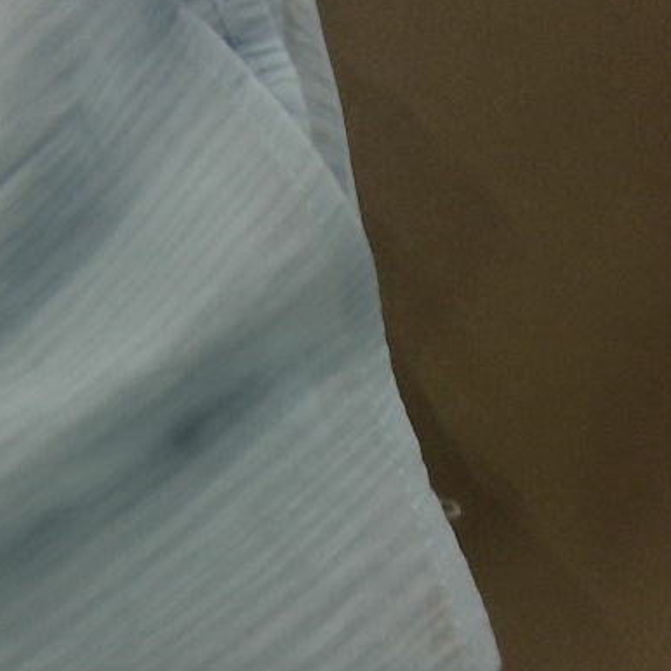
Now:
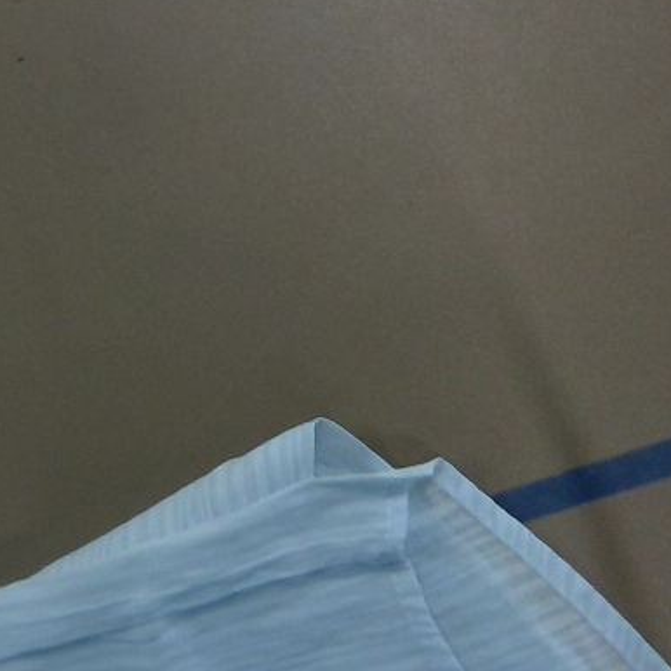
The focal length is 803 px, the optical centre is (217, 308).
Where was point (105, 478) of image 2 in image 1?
out of view
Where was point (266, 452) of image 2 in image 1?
out of view
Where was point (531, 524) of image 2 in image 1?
out of view
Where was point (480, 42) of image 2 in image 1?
out of view
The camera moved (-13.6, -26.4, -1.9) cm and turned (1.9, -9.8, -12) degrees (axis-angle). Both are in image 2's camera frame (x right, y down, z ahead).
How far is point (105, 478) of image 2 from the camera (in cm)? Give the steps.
In image 1: out of view, so can't triangulate
Estimated depth ~ 24.7 cm
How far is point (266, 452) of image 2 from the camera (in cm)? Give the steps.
In image 1: out of view, so can't triangulate
Estimated depth ~ 23.5 cm
